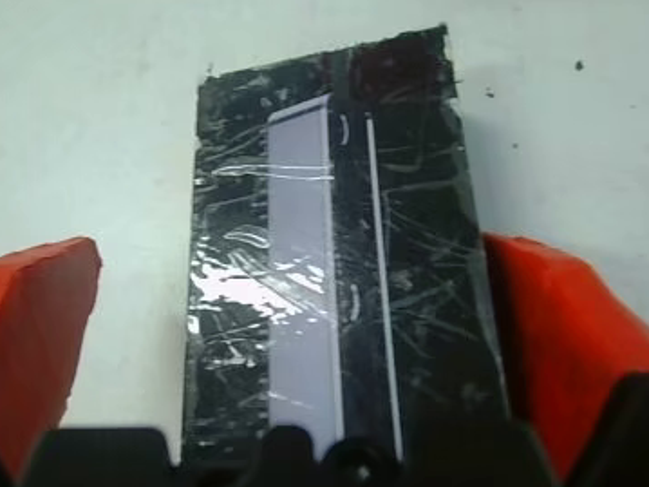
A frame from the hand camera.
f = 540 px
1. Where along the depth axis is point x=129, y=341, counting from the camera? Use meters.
0.117 meters
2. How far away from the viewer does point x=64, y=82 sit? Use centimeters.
14.5 centimeters
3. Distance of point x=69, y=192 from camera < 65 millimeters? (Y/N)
N
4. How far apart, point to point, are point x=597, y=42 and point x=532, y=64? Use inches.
0.6 inches
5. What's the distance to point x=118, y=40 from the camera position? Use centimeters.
14.8 centimeters
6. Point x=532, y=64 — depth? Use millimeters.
127 millimeters
